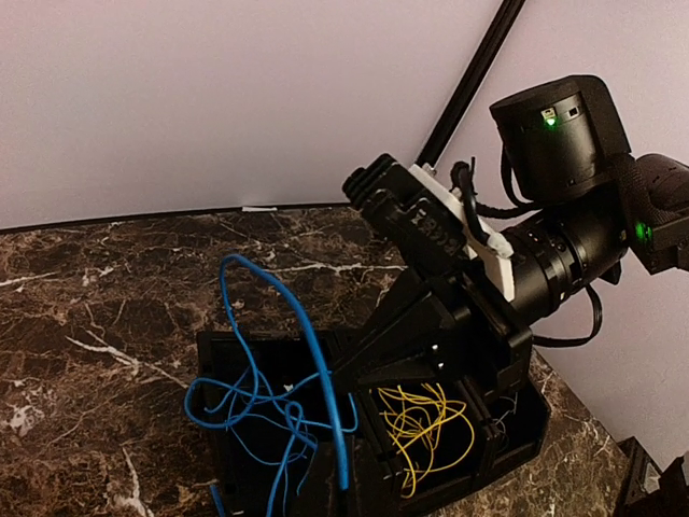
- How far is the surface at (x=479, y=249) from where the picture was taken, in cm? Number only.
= 15
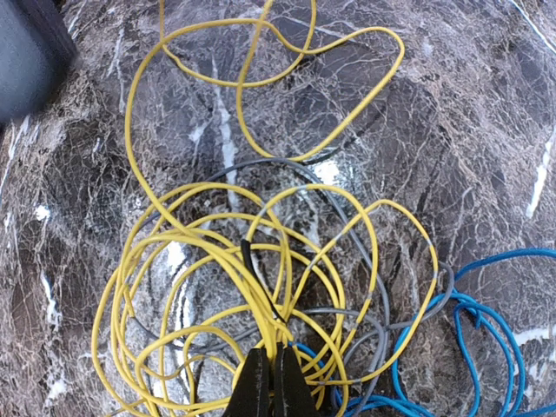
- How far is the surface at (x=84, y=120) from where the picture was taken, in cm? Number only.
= 15
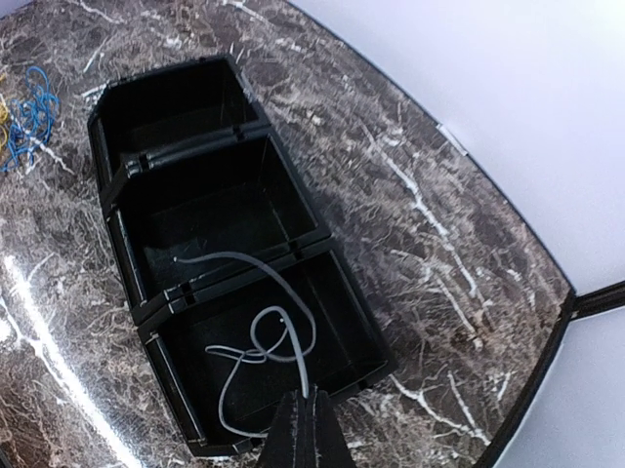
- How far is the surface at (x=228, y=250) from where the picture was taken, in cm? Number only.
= 33
